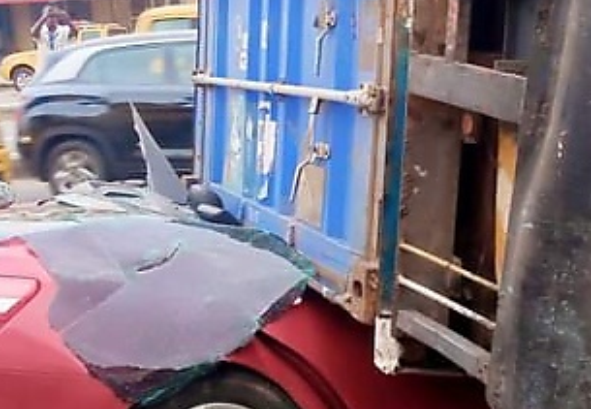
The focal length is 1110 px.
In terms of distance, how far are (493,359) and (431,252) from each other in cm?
76

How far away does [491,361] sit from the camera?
2615 millimetres

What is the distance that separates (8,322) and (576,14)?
2024 mm

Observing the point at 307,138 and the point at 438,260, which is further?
the point at 307,138

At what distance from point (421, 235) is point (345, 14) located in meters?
0.87

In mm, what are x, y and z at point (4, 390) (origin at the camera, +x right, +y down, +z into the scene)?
(-881, 565, 3445)

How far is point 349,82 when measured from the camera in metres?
3.70

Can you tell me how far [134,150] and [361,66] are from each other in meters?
7.47

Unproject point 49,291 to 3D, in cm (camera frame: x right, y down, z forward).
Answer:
(-77, 27, 354)

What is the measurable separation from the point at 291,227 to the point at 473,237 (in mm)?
1033

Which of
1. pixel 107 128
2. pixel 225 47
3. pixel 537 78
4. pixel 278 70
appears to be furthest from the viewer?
pixel 107 128

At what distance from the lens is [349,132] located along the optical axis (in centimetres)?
370

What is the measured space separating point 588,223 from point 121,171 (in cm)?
885

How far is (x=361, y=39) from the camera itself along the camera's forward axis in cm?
357

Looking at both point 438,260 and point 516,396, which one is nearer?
point 516,396

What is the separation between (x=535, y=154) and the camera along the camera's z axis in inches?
96.8

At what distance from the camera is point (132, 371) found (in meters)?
3.42

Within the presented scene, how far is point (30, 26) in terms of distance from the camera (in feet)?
146

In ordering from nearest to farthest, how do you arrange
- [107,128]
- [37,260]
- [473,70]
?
1. [473,70]
2. [37,260]
3. [107,128]

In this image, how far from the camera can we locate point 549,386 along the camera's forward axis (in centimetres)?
244

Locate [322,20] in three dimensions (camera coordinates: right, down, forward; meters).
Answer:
(0.10, -0.65, 3.93)

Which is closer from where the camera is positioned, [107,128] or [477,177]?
[477,177]

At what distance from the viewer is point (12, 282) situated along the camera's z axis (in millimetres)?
3562
